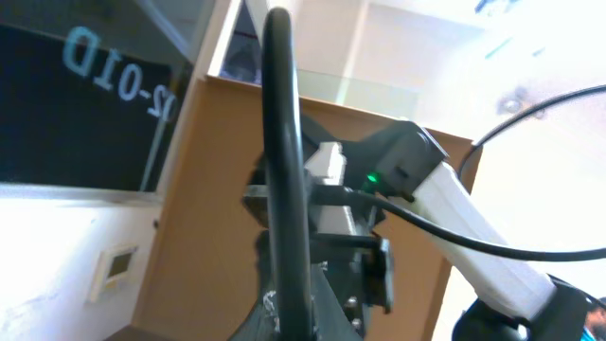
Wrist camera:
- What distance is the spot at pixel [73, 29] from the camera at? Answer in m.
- 0.553 m
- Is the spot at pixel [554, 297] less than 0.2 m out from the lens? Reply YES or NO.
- NO
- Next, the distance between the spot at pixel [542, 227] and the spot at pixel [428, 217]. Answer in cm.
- 240.4 cm
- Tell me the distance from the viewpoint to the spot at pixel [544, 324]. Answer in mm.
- 301 mm
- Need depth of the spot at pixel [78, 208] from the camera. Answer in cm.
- 60.9 cm
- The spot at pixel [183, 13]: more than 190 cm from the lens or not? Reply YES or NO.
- NO
